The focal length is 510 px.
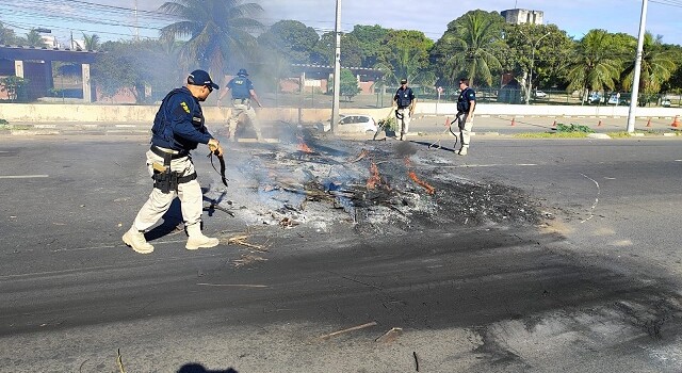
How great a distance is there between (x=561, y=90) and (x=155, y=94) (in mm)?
34368

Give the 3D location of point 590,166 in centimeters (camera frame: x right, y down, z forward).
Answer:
(591, -47, 1205)

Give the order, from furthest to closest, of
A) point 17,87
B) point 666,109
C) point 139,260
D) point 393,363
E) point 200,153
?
point 666,109, point 17,87, point 200,153, point 139,260, point 393,363

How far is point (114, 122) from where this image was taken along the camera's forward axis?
24859mm

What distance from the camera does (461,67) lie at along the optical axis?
41250 millimetres

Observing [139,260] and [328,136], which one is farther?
[328,136]

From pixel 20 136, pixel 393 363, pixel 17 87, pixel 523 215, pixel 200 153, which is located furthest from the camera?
pixel 17 87

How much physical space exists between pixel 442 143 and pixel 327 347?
1206 cm

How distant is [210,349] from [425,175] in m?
6.97

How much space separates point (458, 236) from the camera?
628 centimetres

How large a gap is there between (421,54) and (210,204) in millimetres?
55184

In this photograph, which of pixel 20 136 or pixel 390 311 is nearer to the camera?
pixel 390 311

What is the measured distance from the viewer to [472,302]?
4.36 m

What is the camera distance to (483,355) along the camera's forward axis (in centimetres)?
351

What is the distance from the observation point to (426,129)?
26047 millimetres

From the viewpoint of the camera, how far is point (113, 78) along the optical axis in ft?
114

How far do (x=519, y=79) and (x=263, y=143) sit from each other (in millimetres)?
39137

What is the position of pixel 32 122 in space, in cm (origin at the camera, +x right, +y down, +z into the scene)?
(-1445, -302, 2386)

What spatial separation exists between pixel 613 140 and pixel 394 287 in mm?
17690

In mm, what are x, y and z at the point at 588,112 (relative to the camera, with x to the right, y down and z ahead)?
(20103, -6009, 41344)

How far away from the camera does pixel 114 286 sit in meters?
4.40

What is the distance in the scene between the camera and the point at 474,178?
9820mm
